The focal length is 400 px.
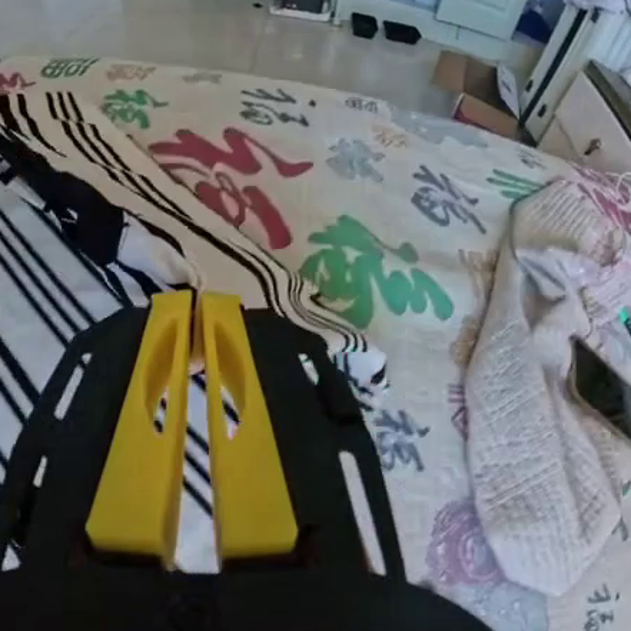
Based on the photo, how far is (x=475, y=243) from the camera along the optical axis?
0.49m

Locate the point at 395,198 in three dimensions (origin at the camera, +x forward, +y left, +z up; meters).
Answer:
(0.494, -0.104, 0.143)

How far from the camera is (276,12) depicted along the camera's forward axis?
153.5cm

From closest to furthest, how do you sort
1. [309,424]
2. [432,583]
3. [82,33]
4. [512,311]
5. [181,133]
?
[309,424]
[432,583]
[512,311]
[181,133]
[82,33]

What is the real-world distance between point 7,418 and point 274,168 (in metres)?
0.40

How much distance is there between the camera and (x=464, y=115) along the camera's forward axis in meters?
1.23

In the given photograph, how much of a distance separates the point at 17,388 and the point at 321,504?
0.33m

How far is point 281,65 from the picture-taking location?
4.375ft

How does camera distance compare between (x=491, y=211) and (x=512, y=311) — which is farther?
(x=491, y=211)

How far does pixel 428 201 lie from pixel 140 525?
1.683ft

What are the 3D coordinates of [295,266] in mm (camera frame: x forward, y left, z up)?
(407, 19, 49)

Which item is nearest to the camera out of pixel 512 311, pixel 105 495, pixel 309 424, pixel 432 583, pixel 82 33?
pixel 105 495

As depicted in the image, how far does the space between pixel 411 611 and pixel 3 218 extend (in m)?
0.48

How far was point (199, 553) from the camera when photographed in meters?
0.27

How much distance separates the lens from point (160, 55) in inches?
48.89

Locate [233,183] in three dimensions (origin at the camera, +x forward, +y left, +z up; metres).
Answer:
(0.442, 0.089, 0.152)

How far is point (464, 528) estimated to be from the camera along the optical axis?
338mm

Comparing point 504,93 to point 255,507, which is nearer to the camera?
point 255,507

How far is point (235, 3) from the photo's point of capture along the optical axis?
1.55 m

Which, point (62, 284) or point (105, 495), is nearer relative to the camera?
point (105, 495)

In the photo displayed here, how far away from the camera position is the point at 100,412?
7.1 centimetres

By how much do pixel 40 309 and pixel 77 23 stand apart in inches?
71.43
